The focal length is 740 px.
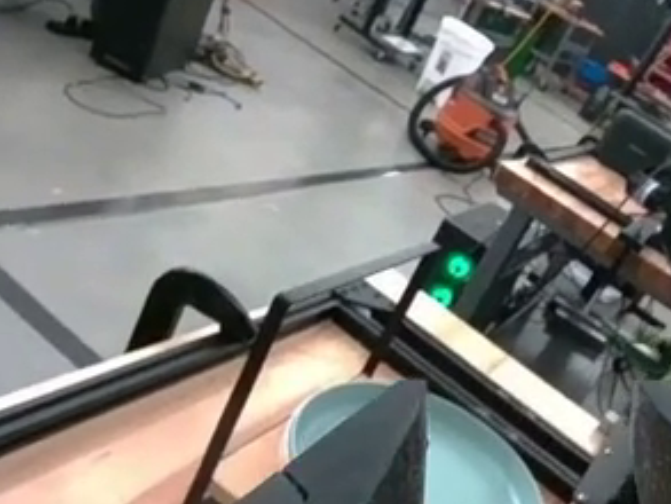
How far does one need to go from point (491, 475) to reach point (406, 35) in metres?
5.170

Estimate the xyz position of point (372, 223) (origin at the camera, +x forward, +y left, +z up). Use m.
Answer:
(3.361, -0.174, 0.127)

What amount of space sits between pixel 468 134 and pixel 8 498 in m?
4.109

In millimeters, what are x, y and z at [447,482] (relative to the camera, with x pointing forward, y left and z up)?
(528, -81, -167)

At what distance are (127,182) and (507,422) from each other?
2278 mm

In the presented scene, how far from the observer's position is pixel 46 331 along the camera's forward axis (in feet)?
6.497

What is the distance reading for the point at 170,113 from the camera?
3448 mm

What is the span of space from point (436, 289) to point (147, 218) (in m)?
1.016

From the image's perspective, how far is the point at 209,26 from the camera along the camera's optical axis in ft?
13.852

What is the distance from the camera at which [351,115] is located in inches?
175.53

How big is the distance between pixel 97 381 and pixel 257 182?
105.89 inches

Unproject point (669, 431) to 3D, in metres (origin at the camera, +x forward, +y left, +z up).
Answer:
(0.081, -0.039, -0.021)

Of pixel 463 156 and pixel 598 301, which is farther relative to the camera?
pixel 463 156

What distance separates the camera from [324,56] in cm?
526.0

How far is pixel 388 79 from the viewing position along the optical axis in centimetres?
534.8

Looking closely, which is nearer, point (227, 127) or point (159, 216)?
point (159, 216)

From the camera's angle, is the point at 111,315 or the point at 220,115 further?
the point at 220,115

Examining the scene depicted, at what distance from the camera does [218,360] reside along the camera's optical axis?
64.3cm

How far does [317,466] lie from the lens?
0.251 feet

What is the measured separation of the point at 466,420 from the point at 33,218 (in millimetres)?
2072

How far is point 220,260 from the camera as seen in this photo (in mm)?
2598

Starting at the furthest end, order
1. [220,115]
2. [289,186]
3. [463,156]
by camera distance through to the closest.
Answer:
[463,156] → [220,115] → [289,186]

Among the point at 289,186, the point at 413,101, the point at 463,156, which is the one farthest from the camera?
the point at 413,101
